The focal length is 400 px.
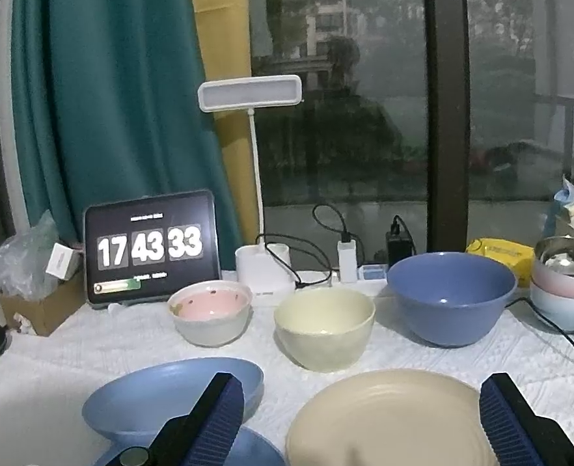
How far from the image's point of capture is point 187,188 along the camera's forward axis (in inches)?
27.61

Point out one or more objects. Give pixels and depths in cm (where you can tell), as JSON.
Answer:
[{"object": "deeper blue plate", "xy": [157, 398], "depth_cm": 42.1}, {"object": "big blue bowl", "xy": [451, 293], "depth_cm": 52.4}, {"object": "beige plate", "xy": [398, 450], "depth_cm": 31.1}, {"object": "cream bowl", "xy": [324, 326]}, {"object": "pink bowl", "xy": [209, 310]}]

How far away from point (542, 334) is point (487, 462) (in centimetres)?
24.9

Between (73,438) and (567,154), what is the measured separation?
38.37 inches

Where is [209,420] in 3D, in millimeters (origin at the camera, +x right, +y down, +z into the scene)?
(-20, 43, 87)

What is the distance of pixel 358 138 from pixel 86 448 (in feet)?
2.28

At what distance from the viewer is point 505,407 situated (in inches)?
3.13

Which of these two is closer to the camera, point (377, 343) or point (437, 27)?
point (377, 343)

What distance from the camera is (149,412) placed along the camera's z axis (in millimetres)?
397

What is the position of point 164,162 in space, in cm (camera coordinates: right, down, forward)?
(-22.8, -13.1, 71.4)

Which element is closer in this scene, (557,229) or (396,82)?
(557,229)

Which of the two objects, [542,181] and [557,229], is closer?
[557,229]

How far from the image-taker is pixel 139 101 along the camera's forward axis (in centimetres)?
67.3

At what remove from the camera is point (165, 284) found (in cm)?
65.7

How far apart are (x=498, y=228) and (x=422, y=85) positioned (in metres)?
0.34

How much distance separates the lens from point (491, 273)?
1.590ft

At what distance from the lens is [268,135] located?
79.9cm

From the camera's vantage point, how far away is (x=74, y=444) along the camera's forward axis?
13.50 inches
